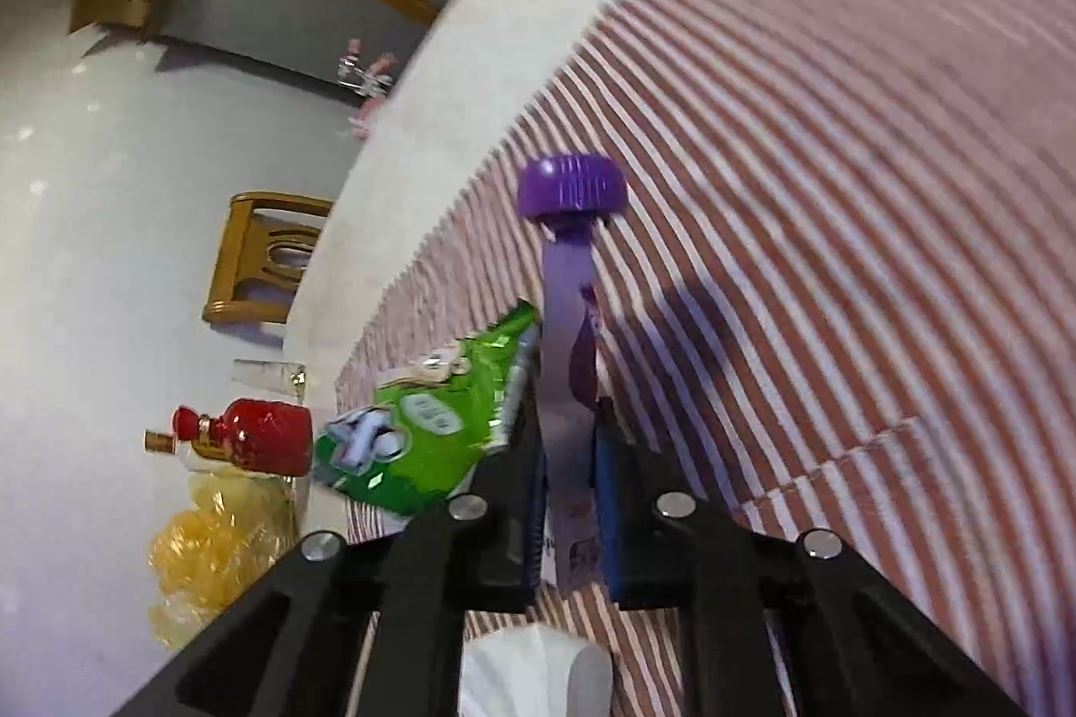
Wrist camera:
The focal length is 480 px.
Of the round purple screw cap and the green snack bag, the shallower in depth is the round purple screw cap.
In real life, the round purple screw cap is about 3cm long.
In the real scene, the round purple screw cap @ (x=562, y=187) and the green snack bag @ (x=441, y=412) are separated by 12cm, point to point.
